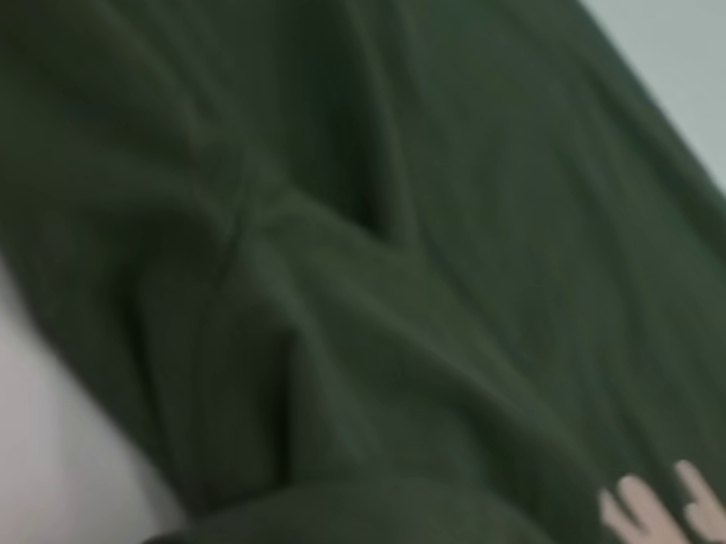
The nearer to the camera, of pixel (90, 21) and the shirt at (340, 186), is pixel (90, 21).
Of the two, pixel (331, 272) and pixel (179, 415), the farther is pixel (331, 272).
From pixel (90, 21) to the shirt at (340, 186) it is ninety-five millimetres.
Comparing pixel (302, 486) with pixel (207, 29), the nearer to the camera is pixel (302, 486).
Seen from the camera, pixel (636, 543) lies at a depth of three hundred twenty-five millimetres.
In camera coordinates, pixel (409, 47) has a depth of four hundred fifty-five millimetres.
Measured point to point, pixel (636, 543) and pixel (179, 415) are one hundred fifty millimetres apart.
